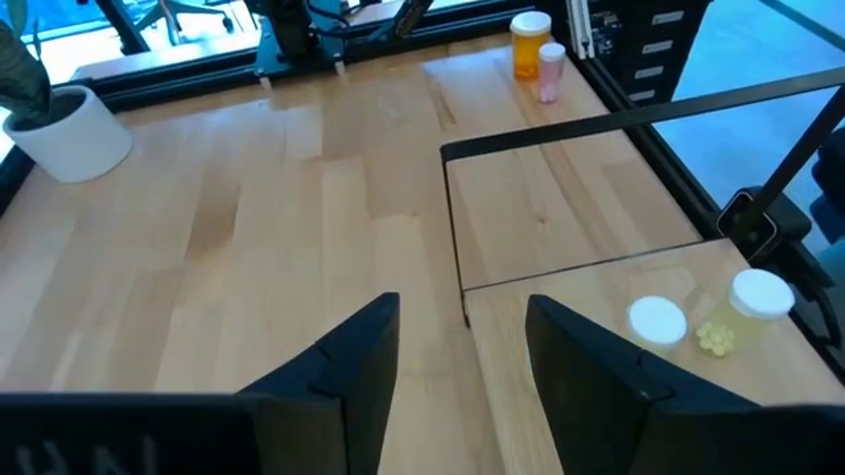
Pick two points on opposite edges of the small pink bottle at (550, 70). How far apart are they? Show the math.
Physical size ≈ 6.6 cm
Edges: (549, 102), (552, 43)
Apparent size = √((552 - 549)² + (102 - 43)²) = 59 px
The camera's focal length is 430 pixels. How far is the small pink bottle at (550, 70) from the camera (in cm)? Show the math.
Depth = focal length × physical size / apparent size = 430 × 6.6 / 59 = 48.1 cm
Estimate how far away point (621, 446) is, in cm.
6.4
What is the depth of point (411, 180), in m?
0.456
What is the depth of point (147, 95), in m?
0.608
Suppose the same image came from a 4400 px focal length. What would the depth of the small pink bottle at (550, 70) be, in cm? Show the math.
Depth = focal length × physical size / apparent size = 4400 × 6.6 / 59 = 492.2 cm
